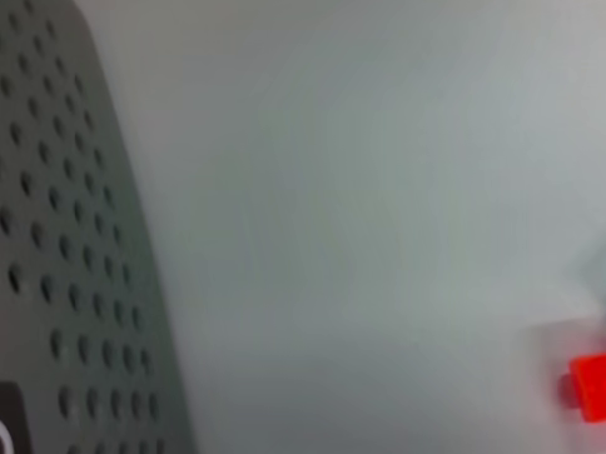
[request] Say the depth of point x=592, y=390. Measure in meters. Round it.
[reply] It's 0.18 m away.
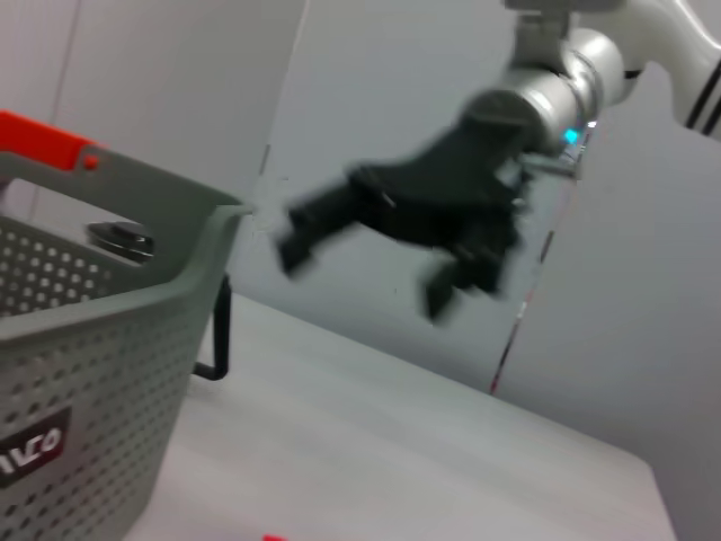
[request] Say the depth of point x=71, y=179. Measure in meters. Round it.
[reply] It's 0.42 m away.
